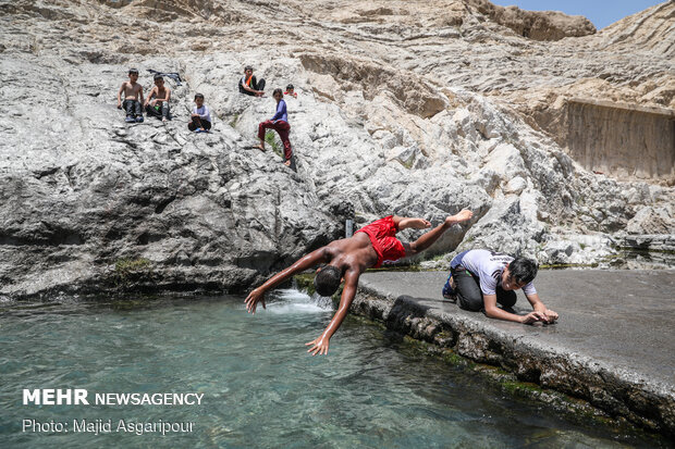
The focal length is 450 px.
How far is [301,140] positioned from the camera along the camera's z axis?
10.8 m

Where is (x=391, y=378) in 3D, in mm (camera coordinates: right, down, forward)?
(471, 1350, 3953)

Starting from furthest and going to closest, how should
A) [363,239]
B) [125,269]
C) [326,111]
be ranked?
[326,111], [125,269], [363,239]

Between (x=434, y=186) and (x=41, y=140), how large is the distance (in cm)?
746

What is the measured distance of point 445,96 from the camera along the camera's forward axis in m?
15.2

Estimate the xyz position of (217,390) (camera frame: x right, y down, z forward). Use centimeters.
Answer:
(-97, 135, 366)

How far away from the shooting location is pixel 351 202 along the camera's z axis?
29.4 ft

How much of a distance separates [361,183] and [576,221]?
903 cm

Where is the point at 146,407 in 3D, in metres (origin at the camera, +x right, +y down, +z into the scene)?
(-1.41, 1.35, 3.35)

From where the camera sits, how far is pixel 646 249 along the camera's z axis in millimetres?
14266

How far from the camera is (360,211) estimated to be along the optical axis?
9.19 meters

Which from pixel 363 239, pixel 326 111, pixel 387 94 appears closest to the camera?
pixel 363 239

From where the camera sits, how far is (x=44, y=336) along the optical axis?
4.83m

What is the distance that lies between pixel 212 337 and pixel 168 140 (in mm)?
5152

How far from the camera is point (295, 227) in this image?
8.16 metres

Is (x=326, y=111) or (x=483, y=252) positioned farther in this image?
(x=326, y=111)

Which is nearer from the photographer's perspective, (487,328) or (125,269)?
(487,328)

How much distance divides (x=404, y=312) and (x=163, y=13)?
1583 centimetres

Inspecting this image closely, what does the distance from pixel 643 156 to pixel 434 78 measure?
35.5 feet

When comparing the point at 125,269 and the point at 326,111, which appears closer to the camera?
the point at 125,269

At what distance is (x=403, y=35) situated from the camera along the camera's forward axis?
21.6 meters

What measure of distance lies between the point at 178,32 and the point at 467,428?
16.3 metres

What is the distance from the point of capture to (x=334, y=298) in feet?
21.5
